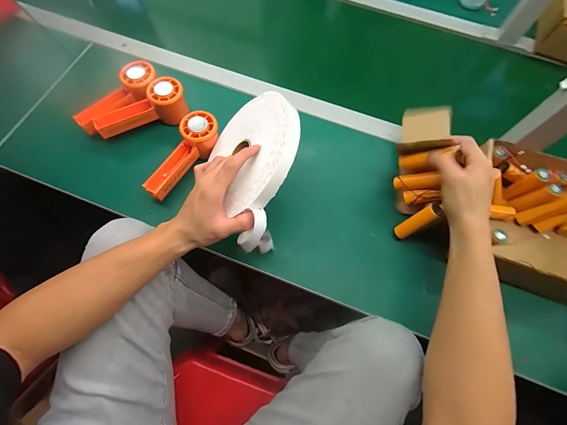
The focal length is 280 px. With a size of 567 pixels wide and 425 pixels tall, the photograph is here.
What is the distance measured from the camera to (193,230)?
33.5 cm

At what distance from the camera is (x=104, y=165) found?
1.656 ft

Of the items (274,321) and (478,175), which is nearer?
(478,175)

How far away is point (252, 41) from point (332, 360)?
3.791 ft

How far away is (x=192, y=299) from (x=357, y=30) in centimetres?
95.1

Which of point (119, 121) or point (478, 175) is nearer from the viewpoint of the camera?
point (478, 175)

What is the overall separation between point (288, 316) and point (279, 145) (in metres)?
0.61

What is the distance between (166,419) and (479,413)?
41.2cm

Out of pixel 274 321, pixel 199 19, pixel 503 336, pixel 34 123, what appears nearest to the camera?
pixel 503 336

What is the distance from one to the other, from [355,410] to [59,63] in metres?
0.76

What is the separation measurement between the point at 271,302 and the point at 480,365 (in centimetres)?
60.5

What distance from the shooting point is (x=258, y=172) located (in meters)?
0.33

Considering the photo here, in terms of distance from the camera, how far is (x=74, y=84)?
0.54 m

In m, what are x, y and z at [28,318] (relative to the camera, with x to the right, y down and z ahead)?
(-0.274, 0.114, 0.300)

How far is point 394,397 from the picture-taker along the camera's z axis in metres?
0.32

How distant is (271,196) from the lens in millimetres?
321

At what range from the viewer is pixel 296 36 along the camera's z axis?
1.00 meters

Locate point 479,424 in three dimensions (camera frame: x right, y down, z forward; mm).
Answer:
(172, 186, 246)

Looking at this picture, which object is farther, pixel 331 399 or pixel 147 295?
pixel 147 295

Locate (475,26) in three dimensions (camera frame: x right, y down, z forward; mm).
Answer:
(424, -410, 618)

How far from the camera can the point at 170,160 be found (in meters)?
0.43

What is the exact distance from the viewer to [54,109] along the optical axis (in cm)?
51.4

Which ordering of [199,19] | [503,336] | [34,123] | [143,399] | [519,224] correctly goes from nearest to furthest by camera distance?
1. [503,336]
2. [143,399]
3. [519,224]
4. [34,123]
5. [199,19]
